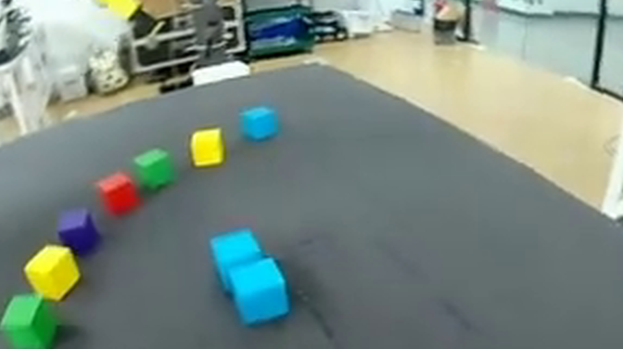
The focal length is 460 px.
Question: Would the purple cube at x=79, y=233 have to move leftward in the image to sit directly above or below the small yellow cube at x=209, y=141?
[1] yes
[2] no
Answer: [2]

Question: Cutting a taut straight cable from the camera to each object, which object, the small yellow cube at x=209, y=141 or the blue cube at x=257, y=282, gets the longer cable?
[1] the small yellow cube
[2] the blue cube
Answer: [1]

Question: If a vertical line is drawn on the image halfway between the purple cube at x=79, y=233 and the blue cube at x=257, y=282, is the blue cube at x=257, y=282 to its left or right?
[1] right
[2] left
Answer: [1]

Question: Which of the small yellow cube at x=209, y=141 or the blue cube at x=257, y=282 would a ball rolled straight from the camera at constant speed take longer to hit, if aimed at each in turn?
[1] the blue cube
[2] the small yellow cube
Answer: [2]

